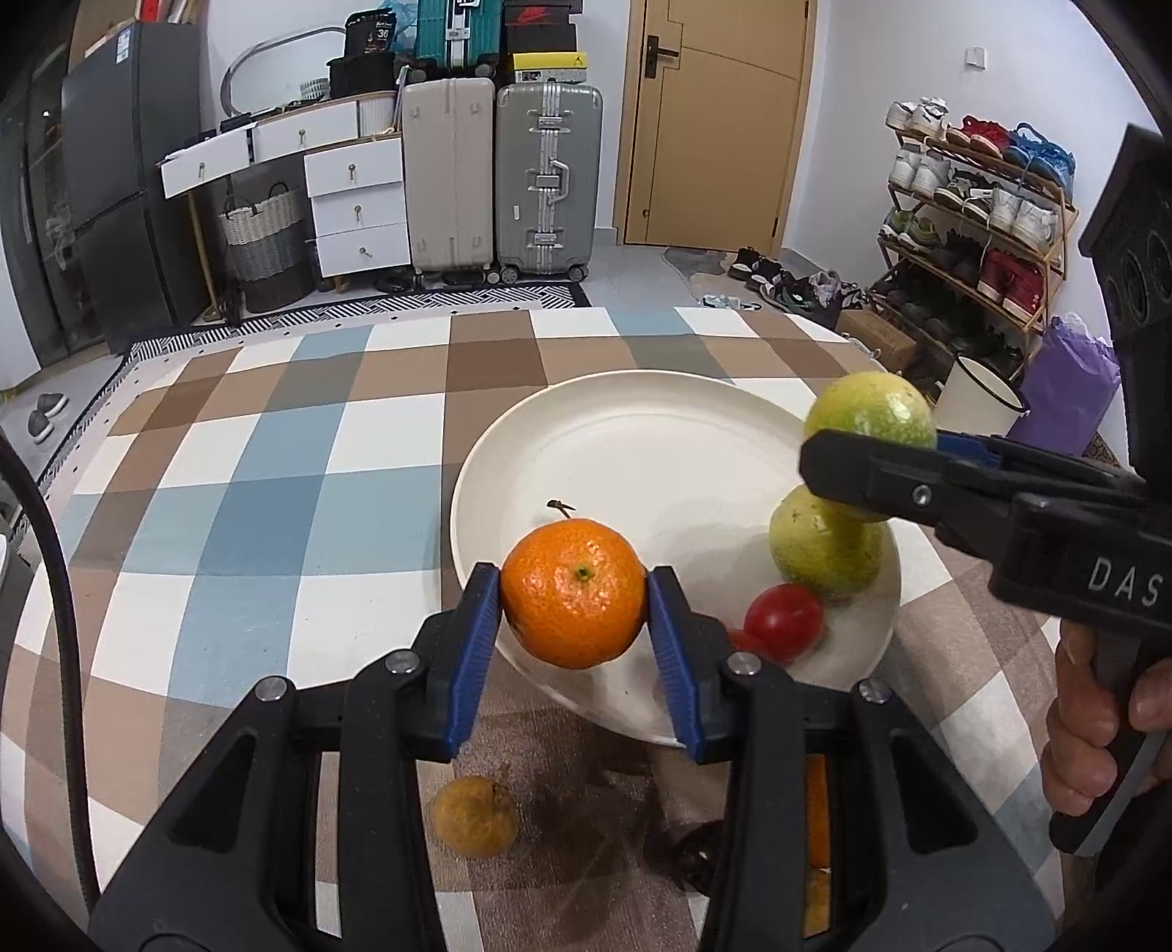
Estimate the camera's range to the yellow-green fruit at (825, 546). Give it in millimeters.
161 mm
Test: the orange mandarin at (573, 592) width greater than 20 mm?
Yes
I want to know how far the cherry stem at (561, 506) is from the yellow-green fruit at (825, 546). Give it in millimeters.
122 mm
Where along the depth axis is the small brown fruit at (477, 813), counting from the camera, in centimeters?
9.9 cm
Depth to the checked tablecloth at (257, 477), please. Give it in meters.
0.222 m
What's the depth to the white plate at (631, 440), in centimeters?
25.6 cm
